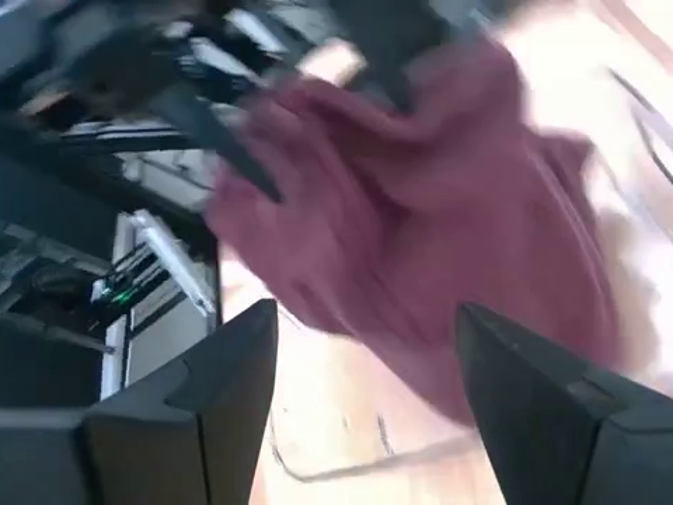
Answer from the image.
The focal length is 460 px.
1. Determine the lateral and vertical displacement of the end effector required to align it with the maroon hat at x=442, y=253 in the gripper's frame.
right: 4 centimeters / down: 2 centimeters
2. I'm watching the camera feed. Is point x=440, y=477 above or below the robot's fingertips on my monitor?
below
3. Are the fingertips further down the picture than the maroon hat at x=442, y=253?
yes
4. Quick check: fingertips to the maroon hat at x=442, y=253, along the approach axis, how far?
about 11 centimeters
